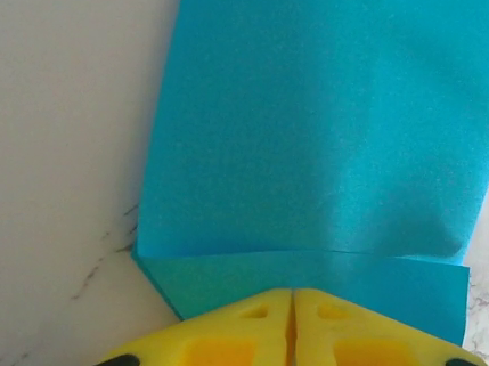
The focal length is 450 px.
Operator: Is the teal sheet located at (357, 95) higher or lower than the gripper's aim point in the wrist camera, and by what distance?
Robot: up: 4.3 centimetres
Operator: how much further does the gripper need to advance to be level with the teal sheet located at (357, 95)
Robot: 1.6 centimetres
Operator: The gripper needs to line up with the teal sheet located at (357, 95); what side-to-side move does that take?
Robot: right: 1.2 centimetres
